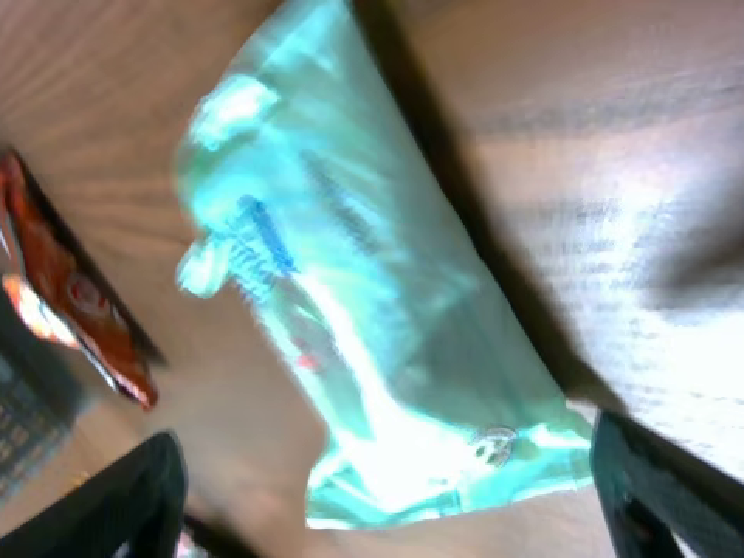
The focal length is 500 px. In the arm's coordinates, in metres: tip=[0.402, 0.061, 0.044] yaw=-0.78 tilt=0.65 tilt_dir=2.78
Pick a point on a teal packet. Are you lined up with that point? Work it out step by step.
Teal packet: pixel (334, 233)
Where the gripper would land, going straight down: (432, 382)
Error right in the picture ≈ -0.027 m
Error up in the picture ≈ 0.027 m
Picture right, in the arm's axes = (cos(yaw), sin(yaw)) = (cos(-0.78), sin(-0.78)) = (0.711, -0.703)
Picture up, in the arm's axes = (-sin(yaw), cos(yaw)) = (0.703, 0.711)
Move = error right × picture right + error up × picture up = -0.027 × (0.711, -0.703) + 0.027 × (0.703, 0.711) = (0.000, 0.038) m
New position = tip + move = (0.402, 0.061) + (0.000, 0.038) = (0.402, 0.099) m
Length of the move = √(0.000² + 0.038²) = 0.038 m
Lined up (within 0.02 m)? 0.038 ≥ 0.02, so no
